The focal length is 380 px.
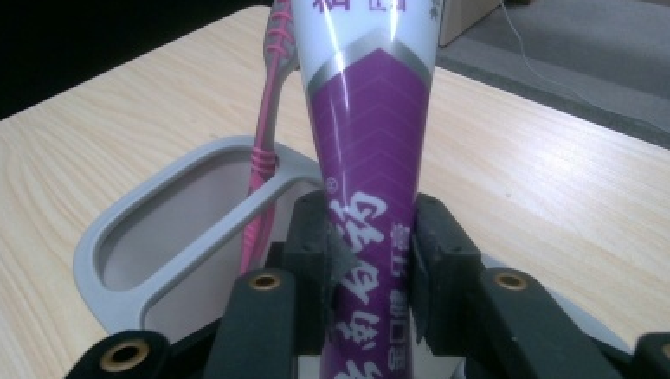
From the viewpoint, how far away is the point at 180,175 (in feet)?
0.44

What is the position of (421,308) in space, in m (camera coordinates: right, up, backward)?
(0.018, -0.025, -0.079)

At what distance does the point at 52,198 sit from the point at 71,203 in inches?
0.74

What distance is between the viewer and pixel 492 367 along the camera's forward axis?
0.203ft

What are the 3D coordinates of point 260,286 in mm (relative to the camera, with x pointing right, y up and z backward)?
(-13, -17, -67)

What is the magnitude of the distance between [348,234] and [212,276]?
62 millimetres

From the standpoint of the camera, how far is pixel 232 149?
14.1 cm

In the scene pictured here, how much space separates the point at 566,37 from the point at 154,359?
2.14 m

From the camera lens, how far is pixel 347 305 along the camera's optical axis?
83 mm

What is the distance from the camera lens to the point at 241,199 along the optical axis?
150 mm

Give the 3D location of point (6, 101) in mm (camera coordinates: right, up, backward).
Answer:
(-370, 99, -417)

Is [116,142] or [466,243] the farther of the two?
[116,142]

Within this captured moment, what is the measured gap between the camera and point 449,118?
0.33 metres

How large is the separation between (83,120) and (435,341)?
0.39 m

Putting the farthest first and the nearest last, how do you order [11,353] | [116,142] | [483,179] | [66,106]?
[66,106] → [116,142] → [483,179] → [11,353]

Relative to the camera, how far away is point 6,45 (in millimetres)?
401

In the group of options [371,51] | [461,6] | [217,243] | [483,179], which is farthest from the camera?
[461,6]

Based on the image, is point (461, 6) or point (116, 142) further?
point (461, 6)

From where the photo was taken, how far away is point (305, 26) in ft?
0.26

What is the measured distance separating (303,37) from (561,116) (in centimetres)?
31.3

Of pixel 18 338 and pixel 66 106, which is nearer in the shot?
pixel 18 338

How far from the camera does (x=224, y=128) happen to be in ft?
1.08

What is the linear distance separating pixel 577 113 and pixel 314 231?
1600 mm
